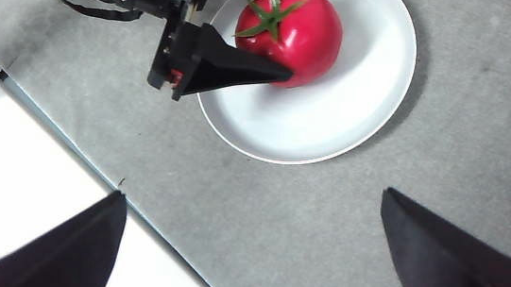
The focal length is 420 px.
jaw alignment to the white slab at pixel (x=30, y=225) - Left by 0.21 m, down by 0.18 m
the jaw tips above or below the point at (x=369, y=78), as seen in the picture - Below
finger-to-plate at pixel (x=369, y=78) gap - 0.24 m
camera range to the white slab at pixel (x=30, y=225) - 0.40 m
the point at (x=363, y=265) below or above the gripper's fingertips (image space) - Below
